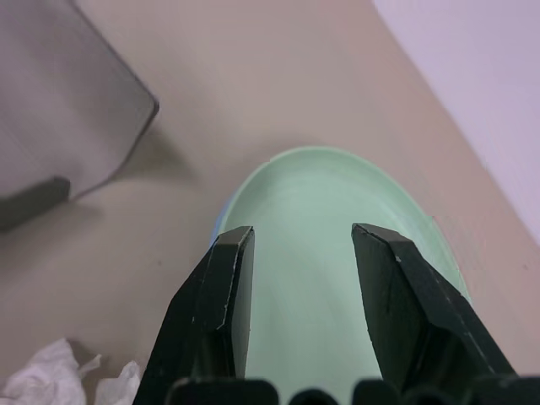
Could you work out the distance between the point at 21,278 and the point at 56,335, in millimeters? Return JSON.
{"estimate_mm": 26}
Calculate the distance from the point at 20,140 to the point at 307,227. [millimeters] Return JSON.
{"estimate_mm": 156}
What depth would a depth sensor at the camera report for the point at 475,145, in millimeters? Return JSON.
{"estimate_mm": 466}
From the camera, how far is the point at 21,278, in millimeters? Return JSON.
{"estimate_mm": 128}
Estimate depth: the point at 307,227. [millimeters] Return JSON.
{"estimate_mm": 208}
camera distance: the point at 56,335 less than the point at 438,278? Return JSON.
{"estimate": false}
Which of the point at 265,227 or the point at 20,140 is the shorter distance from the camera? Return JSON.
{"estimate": "point at 20,140"}
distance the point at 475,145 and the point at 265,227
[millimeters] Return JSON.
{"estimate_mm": 415}
